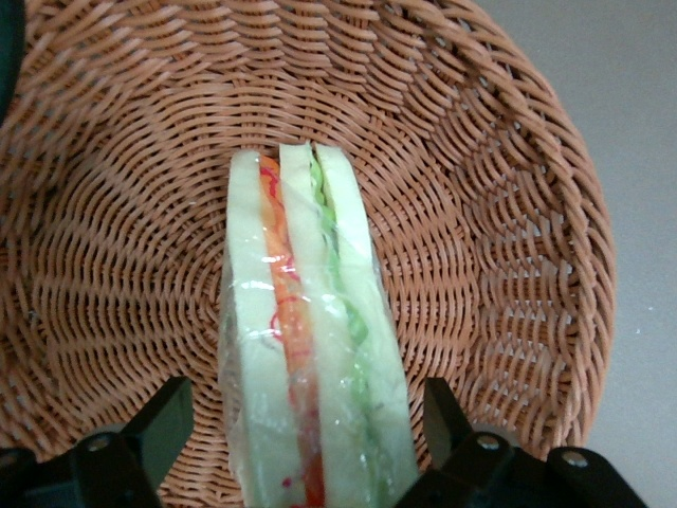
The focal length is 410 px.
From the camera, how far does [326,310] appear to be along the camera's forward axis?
0.124m

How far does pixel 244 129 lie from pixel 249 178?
0.048 m

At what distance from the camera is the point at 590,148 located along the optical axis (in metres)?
0.213

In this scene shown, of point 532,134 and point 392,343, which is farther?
point 532,134

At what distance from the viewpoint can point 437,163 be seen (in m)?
0.196

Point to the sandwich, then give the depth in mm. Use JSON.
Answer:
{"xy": [313, 339], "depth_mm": 119}

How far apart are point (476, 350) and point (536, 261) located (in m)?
0.056

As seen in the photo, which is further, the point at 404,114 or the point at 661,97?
the point at 661,97

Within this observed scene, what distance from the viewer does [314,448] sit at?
0.366 ft

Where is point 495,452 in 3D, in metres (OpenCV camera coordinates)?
(0.039, 0.049, 0.103)

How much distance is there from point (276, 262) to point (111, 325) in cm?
11.2

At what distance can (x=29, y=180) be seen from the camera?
18.1 centimetres

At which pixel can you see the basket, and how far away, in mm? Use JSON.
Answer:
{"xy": [476, 202], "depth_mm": 192}

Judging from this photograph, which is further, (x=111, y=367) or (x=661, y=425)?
(x=661, y=425)

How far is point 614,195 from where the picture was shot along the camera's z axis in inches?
8.52

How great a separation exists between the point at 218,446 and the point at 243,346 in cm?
11.8

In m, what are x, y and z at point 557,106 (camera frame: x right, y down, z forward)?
(0.080, -0.057, 0.151)

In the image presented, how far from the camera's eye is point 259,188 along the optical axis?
14.9 centimetres

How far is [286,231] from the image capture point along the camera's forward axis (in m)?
0.139
